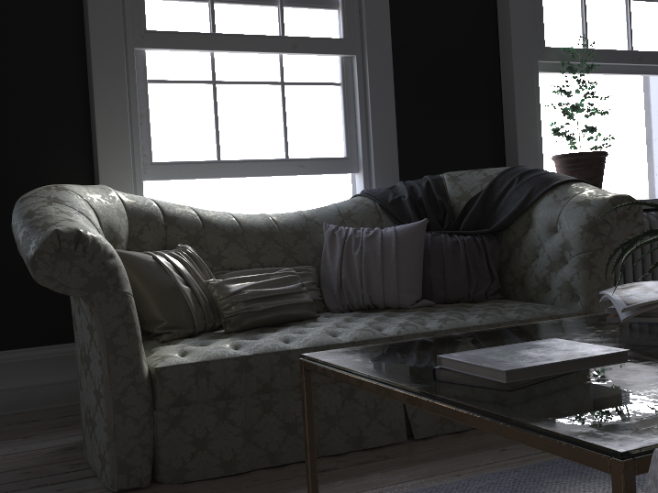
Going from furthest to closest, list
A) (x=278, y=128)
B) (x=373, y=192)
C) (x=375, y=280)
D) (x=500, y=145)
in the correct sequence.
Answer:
(x=500, y=145), (x=278, y=128), (x=373, y=192), (x=375, y=280)

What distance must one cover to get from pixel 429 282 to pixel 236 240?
98 cm

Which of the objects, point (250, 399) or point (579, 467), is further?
point (250, 399)

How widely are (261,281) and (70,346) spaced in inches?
53.6

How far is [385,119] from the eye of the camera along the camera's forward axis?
503 cm

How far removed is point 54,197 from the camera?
320 cm

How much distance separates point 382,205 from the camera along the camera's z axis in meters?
4.41

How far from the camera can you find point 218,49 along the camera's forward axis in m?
4.58

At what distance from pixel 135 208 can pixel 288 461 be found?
1430 millimetres

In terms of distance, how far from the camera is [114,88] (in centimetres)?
429

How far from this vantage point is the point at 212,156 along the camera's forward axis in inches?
183

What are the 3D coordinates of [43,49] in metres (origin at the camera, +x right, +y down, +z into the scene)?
(-1.52, -1.05, 4.27)

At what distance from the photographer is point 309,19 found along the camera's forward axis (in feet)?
15.9

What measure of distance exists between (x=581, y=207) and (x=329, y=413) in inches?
63.4

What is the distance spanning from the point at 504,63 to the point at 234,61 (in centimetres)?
194

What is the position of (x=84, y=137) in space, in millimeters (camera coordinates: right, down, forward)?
(-1322, -589, 4364)

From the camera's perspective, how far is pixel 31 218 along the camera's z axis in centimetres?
293

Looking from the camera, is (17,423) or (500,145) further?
(500,145)

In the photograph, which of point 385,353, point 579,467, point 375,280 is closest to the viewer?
point 385,353

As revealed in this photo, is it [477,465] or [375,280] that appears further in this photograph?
[375,280]

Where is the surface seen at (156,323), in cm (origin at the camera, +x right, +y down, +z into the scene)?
(-72, 32, 336)

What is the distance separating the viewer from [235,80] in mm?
4710

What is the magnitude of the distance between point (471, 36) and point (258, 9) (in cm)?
157
